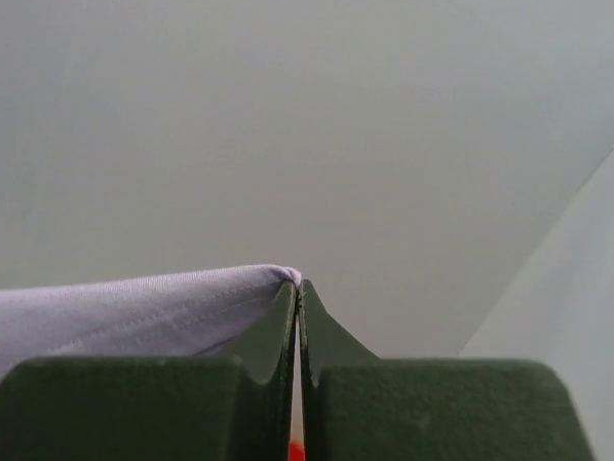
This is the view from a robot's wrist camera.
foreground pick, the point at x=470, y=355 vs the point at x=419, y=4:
the point at x=419, y=4
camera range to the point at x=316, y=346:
9 centimeters
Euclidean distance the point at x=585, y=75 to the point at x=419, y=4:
25 centimeters
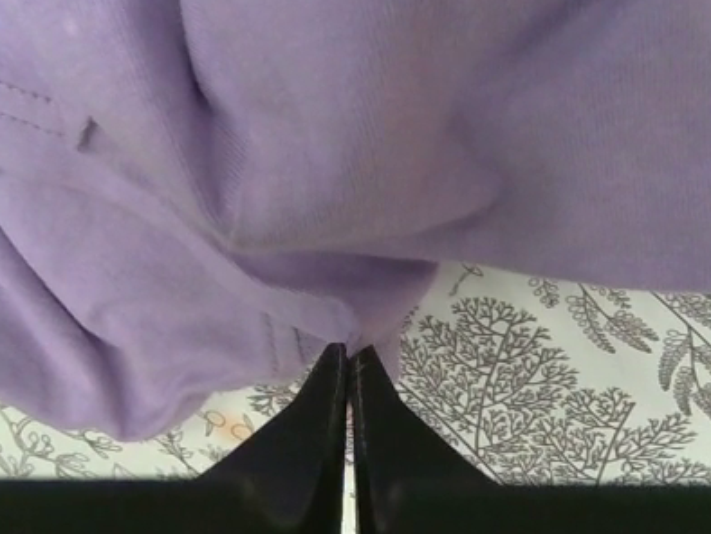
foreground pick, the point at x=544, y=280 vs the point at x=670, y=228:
the point at x=670, y=228
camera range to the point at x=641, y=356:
16 centimeters
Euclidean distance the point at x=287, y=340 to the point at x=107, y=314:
5 centimeters
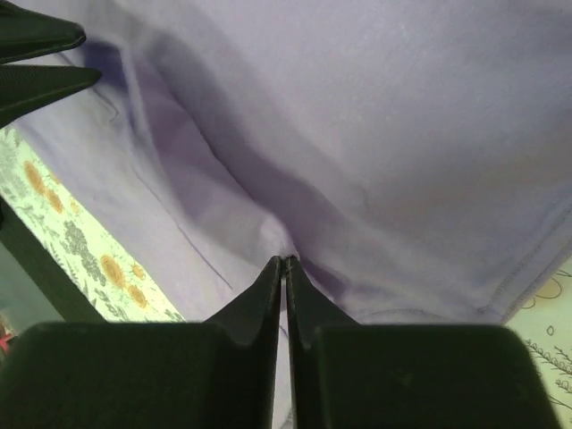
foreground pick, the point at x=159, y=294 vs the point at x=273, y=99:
the point at x=273, y=99
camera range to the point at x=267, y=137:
19 centimeters
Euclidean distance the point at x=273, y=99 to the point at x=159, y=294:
23 centimeters
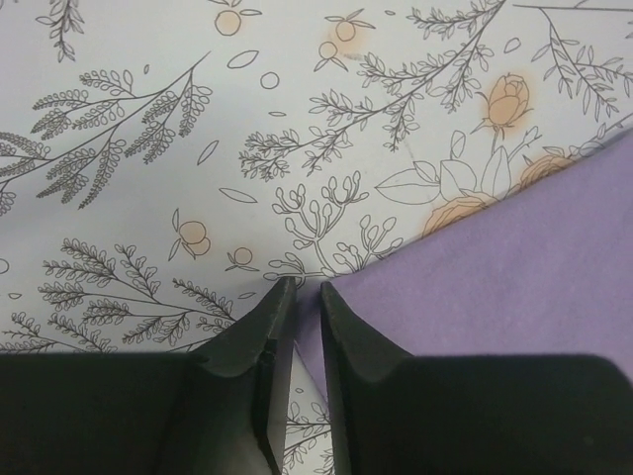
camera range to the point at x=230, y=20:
13 centimeters
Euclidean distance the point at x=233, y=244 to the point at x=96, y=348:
7 centimeters
